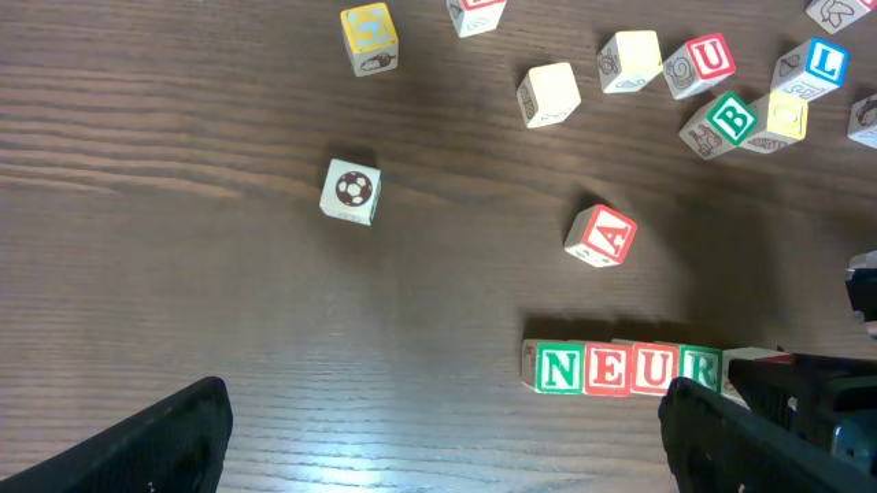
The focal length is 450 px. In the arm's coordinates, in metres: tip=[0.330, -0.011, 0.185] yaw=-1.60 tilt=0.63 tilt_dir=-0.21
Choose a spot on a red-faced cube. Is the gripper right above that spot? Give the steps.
Red-faced cube: pixel (604, 230)
Going straight down, the gripper lands at: (399, 347)
Offset right in the image ≈ 0.126 m
Offset up in the image ≈ 0.075 m
Image right, in the arm's axes = (cos(yaw), sin(yaw)) = (cos(-1.60), sin(-1.60)) = (-0.029, -1.000)
Image up, in the arm's axes = (-sin(yaw), cos(yaw)) = (1.000, -0.029)
Move = offset right × image right + offset up × image up = 0.126 × (-0.029, -1.000) + 0.075 × (1.000, -0.029) = (0.071, -0.128) m
New position = tip + move = (0.330, -0.011) + (0.071, -0.128) = (0.401, -0.139) m
Distance to move = √(0.071² + (-0.128)²) = 0.146 m
Lined up (within 0.02 m)? 0.146 ≥ 0.02, so no
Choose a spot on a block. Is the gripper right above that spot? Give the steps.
Block: pixel (366, 21)
Going straight down, the gripper lands at: (399, 347)
Offset right in the image ≈ -0.027 m
Offset up in the image ≈ 0.202 m
Image right, in the arm's axes = (cos(yaw), sin(yaw)) = (cos(-1.60), sin(-1.60)) = (-0.029, -1.000)
Image up, in the arm's axes = (-sin(yaw), cos(yaw)) = (1.000, -0.029)
Move = offset right × image right + offset up × image up = -0.027 × (-0.029, -1.000) + 0.202 × (1.000, -0.029) = (0.203, 0.021) m
New position = tip + move = (0.330, -0.011) + (0.203, 0.021) = (0.533, 0.010) m
Distance to move = √(0.203² + 0.021²) = 0.204 m
Lined up (within 0.02 m)? 0.204 ≥ 0.02, so no
